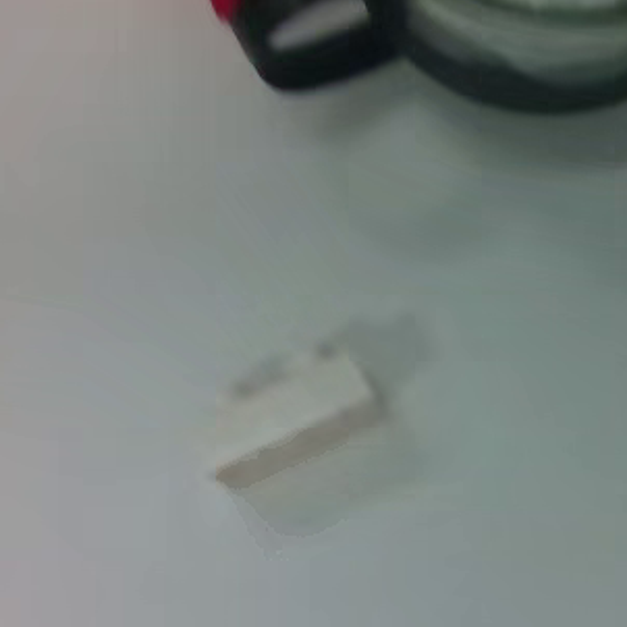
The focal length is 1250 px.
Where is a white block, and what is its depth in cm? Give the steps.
Location: (293, 420)
Edge pixels: (206, 455), (369, 374)
Apparent size = √((369 - 206)² + (455 - 374)²) = 182 px
Real size ≈ 3.2 cm
Distance from the camera = focal length · real size / apparent size = 1250 · 3.2 / 182 = 22.0 cm
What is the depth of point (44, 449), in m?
0.223
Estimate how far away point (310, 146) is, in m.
0.235
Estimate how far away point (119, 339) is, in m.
0.227
